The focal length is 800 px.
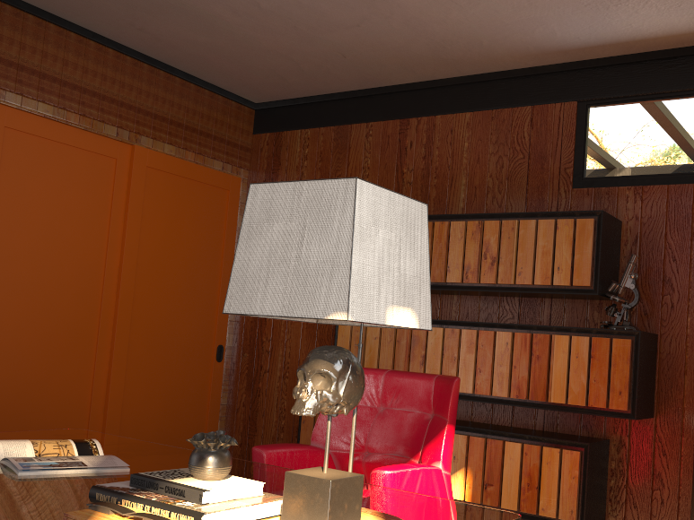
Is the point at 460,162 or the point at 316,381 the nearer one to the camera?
the point at 316,381

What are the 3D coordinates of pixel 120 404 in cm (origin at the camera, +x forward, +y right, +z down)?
(449, -126, 81)

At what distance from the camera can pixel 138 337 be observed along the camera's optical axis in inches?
181

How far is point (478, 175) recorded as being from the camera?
431cm

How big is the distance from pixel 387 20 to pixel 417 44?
0.31 meters

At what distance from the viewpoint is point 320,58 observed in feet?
14.4

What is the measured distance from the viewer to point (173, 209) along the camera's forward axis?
15.8 feet

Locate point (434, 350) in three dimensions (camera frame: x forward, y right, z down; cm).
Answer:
(397, 44, 45)

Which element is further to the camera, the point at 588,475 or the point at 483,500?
the point at 483,500

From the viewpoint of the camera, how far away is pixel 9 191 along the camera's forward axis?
4.01 m

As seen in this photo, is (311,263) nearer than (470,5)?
Yes

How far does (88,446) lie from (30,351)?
1786 millimetres

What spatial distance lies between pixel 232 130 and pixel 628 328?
9.32 feet

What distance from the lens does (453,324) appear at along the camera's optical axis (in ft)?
13.0

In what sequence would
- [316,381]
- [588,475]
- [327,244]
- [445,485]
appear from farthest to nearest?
[588,475] → [445,485] → [316,381] → [327,244]

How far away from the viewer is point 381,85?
4729mm

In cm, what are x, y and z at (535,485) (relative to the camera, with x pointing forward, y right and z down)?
(357, 86, 103)

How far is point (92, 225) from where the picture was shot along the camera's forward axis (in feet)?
14.4

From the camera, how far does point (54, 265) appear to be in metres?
4.21

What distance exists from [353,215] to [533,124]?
2.91 metres

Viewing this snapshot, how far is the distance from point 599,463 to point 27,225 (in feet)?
9.89

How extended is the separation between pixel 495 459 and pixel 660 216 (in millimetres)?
1397

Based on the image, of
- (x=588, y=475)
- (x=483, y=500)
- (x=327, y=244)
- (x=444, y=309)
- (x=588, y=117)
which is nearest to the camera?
(x=327, y=244)
